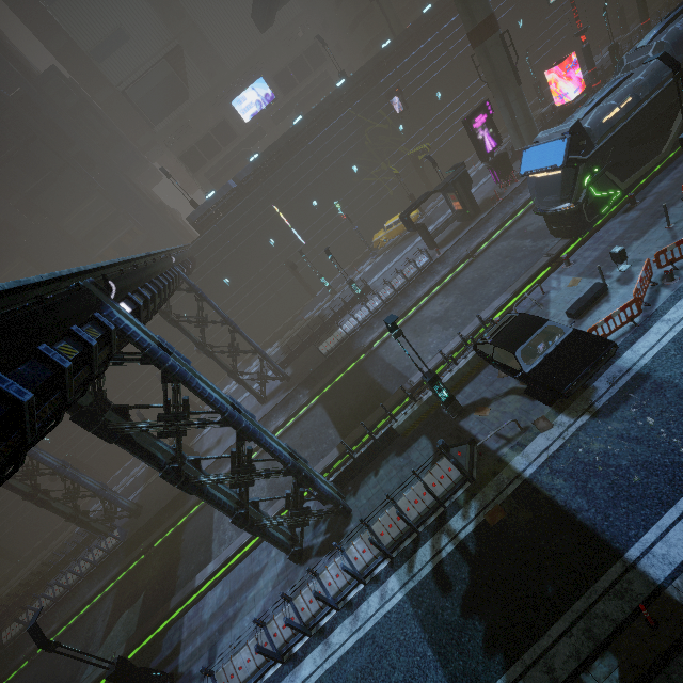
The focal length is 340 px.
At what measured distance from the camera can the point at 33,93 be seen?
37.7 m

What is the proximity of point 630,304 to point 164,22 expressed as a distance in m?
54.3

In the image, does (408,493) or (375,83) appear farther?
(375,83)

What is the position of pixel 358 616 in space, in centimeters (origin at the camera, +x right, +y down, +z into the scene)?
(52, 856, 1063)

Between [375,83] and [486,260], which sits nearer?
[486,260]

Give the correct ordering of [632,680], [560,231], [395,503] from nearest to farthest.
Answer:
1. [632,680]
2. [395,503]
3. [560,231]

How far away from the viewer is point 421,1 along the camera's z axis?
44.2 meters

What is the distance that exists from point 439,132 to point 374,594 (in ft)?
138

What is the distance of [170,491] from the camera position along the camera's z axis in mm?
25359

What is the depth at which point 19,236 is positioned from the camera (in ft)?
134

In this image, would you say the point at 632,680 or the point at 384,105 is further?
the point at 384,105

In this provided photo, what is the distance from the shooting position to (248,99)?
43781mm

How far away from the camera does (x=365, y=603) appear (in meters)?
10.8

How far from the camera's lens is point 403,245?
104 feet

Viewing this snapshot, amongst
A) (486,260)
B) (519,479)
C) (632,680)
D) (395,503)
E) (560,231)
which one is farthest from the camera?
(486,260)

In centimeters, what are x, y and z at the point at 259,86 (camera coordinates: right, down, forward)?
(-1047, -3263, 4378)

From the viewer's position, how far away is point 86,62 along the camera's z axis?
40.5 meters

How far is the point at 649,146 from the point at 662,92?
2200mm

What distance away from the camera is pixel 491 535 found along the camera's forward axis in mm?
9938

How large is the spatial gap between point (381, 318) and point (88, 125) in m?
45.4

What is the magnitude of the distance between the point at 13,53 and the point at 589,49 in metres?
59.6

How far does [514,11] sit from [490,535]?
5069 cm

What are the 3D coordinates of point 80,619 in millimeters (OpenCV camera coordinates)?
(-17203, 18329, 22516)
